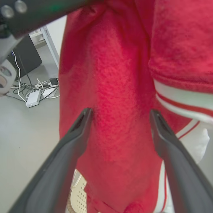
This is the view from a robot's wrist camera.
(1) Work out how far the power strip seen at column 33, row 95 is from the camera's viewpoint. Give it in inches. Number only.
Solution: 51.5
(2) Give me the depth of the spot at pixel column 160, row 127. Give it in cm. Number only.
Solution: 8.3
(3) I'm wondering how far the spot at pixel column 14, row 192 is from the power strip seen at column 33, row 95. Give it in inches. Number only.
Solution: 32.9
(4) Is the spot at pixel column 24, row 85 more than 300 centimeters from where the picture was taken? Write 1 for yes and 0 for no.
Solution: 0
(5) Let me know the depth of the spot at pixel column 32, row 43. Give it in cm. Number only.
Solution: 202.3
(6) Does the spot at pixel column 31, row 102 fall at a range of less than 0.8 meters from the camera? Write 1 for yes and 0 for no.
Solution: 0
